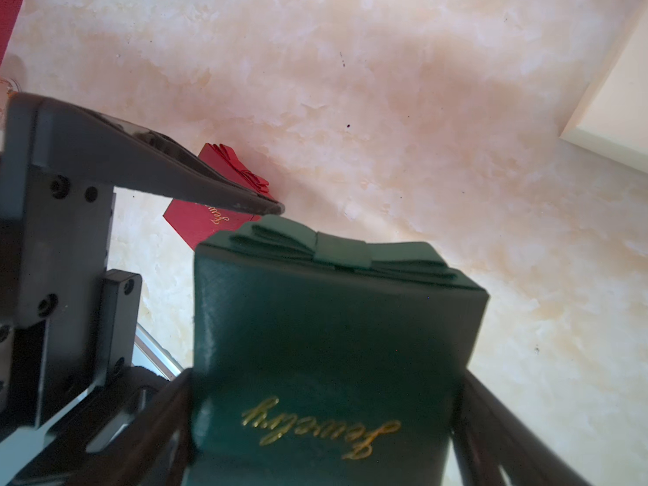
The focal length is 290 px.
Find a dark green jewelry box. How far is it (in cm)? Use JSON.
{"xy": [297, 346], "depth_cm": 7.8}
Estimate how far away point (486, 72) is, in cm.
23.7
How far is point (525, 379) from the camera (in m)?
0.221
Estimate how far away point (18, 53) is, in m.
0.434
